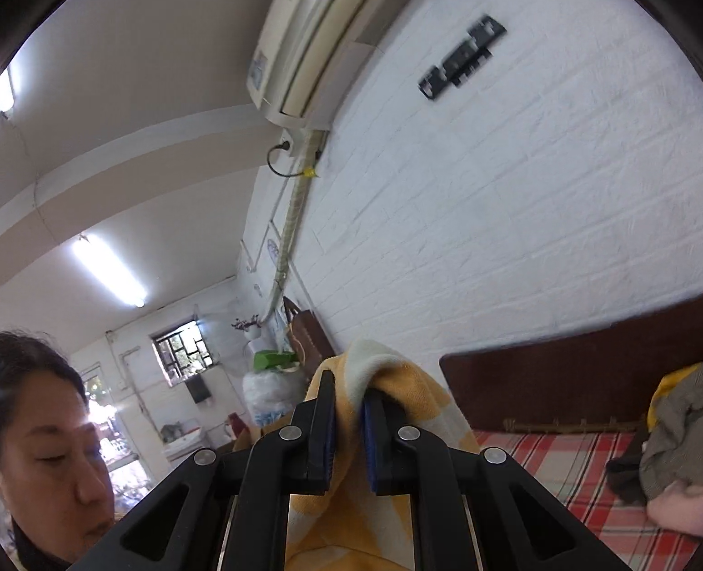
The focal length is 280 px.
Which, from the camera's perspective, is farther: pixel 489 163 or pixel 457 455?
pixel 489 163

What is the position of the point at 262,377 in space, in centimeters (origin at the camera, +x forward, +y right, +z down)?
(155.8, -53.3, 54.3)

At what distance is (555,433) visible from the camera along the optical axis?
0.440m

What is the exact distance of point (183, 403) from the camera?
82.57 inches

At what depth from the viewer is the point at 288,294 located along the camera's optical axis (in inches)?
61.16

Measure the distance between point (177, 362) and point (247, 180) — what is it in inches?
78.14

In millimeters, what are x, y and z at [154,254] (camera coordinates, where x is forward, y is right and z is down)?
(1489, -1269, -220)

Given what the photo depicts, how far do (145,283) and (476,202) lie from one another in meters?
2.154

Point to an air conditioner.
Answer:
(303, 55)

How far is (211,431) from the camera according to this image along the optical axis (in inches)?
82.73

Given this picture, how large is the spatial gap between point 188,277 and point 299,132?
1.769 metres

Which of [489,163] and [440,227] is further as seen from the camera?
[440,227]

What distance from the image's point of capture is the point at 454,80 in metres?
0.414

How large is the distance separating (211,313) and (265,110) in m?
2.208

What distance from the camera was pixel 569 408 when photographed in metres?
0.427

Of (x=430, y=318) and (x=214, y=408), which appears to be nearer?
(x=430, y=318)

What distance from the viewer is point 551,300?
17.48 inches

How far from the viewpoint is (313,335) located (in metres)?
1.290
